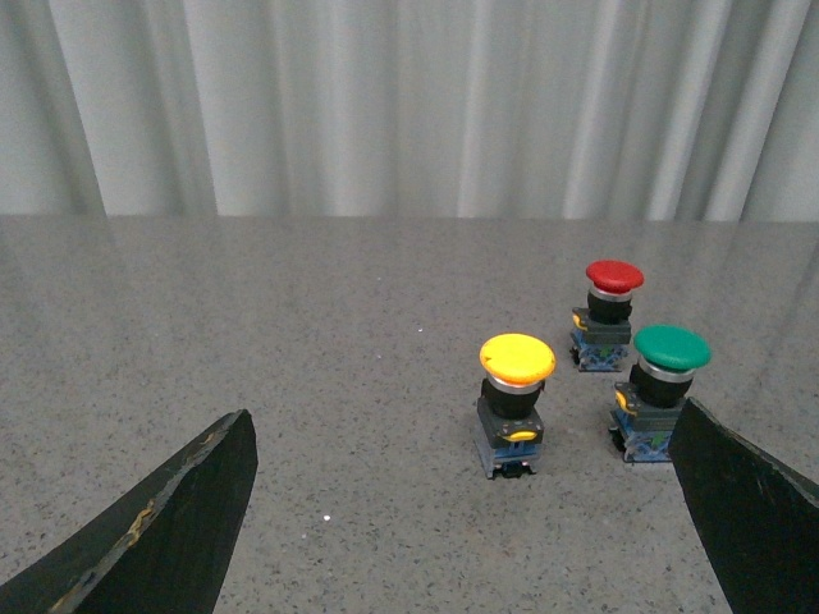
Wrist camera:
Q: Would a person carrying the yellow cap at x=518, y=358 over to the green button at x=672, y=348 have to move it toward the right or the left side of the photo?
[A] right
[B] left
A: [A] right
Q: The red-capped button at x=612, y=275 left of the hand?
[A] No
[B] Yes
A: [A] No
